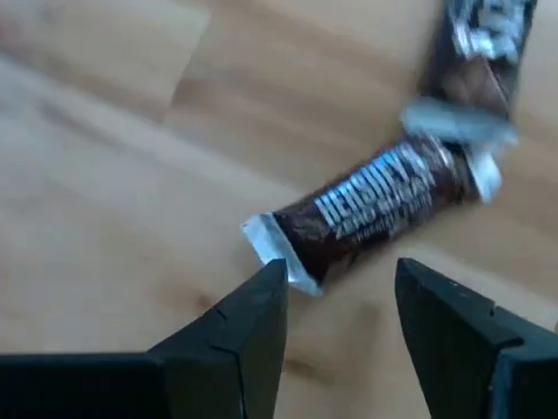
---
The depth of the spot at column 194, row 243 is 13.1 centimetres.
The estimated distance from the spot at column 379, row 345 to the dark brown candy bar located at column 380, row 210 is 4.4 centimetres.
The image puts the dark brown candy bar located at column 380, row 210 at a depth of 11.1 centimetres.
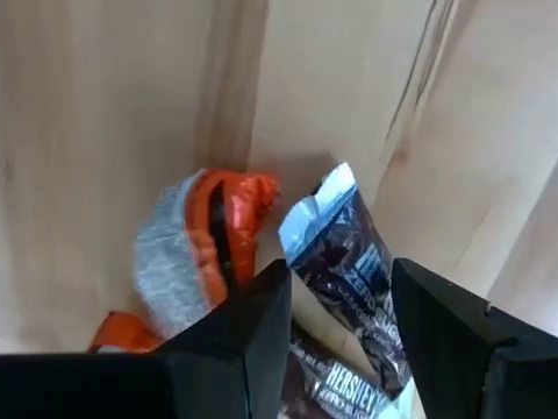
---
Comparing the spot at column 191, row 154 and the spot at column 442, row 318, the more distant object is the spot at column 191, row 154.
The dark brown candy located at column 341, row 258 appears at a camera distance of 10.0 centimetres.
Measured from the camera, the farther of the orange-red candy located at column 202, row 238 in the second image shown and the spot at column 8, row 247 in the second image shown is the spot at column 8, row 247 in the second image shown.
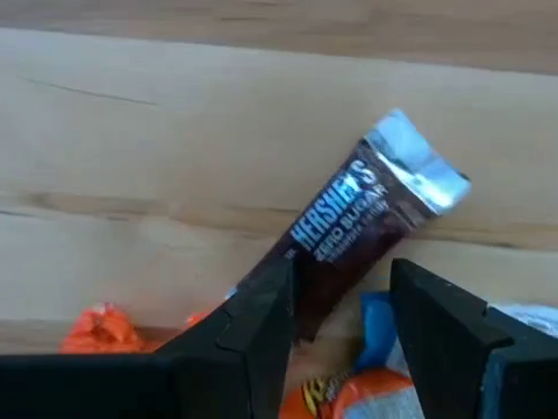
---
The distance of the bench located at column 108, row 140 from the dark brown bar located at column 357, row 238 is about 7.7 centimetres.
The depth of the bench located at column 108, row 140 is 11.5 centimetres.
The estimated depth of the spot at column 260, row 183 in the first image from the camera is 12.9 centimetres.
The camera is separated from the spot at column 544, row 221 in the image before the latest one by 11.2 centimetres.
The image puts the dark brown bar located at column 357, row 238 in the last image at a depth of 10.1 centimetres.
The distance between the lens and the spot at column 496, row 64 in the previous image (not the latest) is 9.1 centimetres.
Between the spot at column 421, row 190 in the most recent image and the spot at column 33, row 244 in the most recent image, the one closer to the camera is the spot at column 421, row 190 in the most recent image.
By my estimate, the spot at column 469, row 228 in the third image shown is 11.6 centimetres from the camera.
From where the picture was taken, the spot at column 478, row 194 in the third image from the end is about 11.3 centimetres away.
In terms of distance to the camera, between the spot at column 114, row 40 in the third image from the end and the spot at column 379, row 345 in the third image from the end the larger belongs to the spot at column 114, row 40 in the third image from the end.
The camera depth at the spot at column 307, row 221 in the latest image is 10.6 centimetres.
